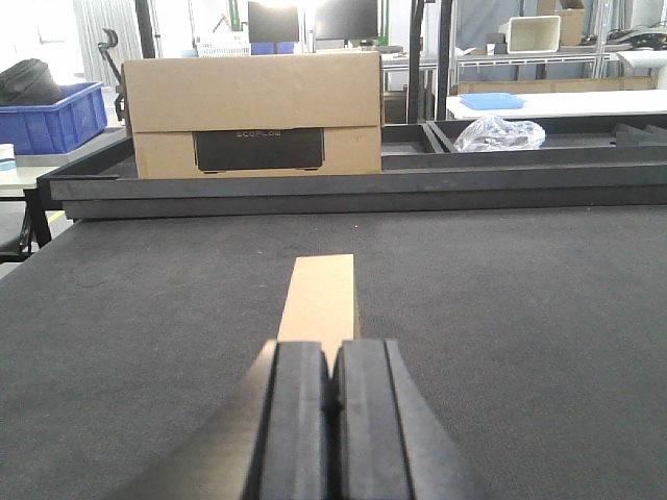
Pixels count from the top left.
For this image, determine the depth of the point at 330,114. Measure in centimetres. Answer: Roughly 93.4 cm.
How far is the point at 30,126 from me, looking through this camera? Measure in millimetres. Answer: Roughly 1507 mm.
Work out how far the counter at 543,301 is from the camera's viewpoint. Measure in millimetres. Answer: Roughly 670 mm.
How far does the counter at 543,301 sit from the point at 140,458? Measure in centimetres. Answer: Roughly 50.6 cm.
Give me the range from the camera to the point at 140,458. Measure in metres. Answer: Roughly 0.448 m.
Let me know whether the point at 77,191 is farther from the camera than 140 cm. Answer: No.
